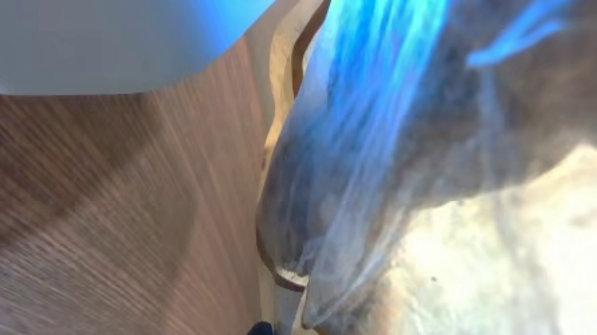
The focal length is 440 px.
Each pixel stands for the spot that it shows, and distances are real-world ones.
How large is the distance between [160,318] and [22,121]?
13.9 cm

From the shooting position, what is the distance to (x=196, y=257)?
27.2 cm

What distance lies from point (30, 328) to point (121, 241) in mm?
51

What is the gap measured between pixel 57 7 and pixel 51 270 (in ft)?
0.35

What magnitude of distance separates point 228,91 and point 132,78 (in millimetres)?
204

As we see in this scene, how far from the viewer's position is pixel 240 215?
1.147 feet

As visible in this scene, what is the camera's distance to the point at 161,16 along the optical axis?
0.249 ft

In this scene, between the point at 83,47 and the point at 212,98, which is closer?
the point at 83,47

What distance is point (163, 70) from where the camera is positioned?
8.4cm

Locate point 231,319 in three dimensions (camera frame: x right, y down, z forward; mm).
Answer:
(-56, 128, 365)

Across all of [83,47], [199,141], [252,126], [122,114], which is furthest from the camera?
[252,126]

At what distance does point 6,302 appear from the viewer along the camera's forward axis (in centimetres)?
13.1

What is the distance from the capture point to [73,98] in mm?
148

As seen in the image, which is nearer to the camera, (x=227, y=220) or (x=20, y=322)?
(x=20, y=322)

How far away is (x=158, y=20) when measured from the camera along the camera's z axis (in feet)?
0.25

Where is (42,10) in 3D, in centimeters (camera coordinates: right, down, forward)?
(-3.9, -2.4, 7.0)

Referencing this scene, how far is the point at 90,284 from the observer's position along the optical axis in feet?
0.56

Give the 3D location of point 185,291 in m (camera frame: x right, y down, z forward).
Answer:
(-0.067, 0.074, 0.262)

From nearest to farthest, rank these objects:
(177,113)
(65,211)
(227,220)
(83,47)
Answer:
(83,47)
(65,211)
(177,113)
(227,220)

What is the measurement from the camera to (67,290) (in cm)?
15.8

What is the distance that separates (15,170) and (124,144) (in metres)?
0.05

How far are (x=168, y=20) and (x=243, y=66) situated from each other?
0.24m
